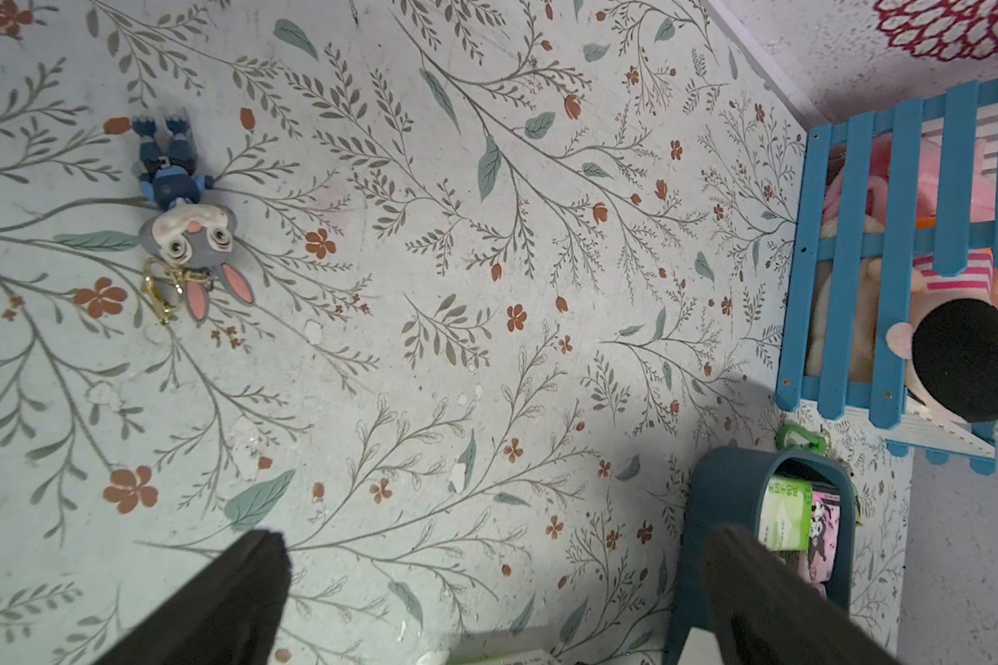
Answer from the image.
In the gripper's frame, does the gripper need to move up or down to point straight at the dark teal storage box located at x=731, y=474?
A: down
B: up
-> A
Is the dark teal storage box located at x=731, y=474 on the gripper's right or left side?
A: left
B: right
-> B
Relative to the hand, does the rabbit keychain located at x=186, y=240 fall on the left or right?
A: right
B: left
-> B
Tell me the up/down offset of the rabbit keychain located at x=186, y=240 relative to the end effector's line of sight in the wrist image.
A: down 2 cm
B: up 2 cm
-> B
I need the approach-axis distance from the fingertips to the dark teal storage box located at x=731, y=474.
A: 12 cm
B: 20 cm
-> B
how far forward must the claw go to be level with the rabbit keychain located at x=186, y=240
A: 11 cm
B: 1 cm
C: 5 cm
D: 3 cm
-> A
